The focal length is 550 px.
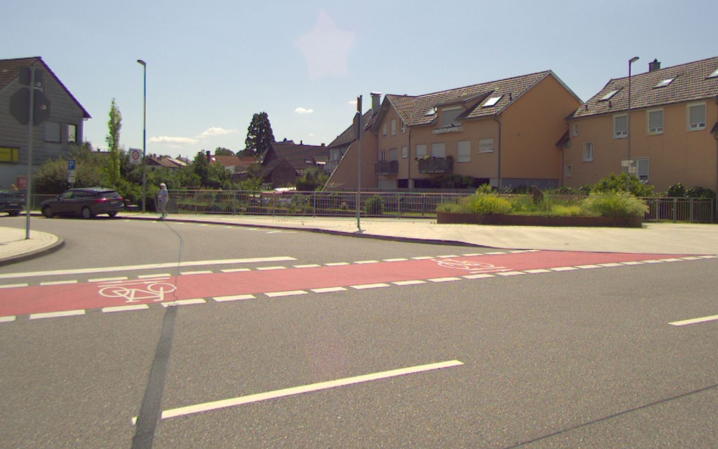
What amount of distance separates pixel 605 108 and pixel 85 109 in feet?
122

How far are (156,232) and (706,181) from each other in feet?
96.9

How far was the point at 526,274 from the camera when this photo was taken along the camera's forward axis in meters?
9.20

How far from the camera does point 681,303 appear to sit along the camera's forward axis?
720 cm

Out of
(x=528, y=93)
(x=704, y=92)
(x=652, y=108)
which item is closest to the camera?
(x=704, y=92)

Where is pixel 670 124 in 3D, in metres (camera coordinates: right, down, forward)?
(18.51, -5.73, 32.82)

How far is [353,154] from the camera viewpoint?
185 feet

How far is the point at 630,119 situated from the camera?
116 feet

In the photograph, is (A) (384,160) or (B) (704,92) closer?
(B) (704,92)

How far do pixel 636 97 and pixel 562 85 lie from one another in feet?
22.4

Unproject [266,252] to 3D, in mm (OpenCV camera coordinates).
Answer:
(-1932, 547, 11517)

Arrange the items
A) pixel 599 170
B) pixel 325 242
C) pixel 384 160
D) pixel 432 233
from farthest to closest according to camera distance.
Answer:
pixel 384 160 > pixel 599 170 > pixel 432 233 > pixel 325 242

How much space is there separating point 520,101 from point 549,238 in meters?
28.1

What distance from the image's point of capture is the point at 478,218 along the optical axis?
19.4 m

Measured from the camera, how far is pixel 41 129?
121 feet

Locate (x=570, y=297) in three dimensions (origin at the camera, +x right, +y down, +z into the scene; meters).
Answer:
(2.81, 0.92, 7.46)

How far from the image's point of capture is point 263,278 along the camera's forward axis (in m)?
8.31

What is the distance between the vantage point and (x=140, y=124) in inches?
1191

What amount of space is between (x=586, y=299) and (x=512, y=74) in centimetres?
3863

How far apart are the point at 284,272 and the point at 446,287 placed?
8.67ft

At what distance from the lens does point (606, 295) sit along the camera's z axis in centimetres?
762

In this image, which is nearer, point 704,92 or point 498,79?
point 704,92

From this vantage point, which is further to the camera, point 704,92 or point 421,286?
point 704,92
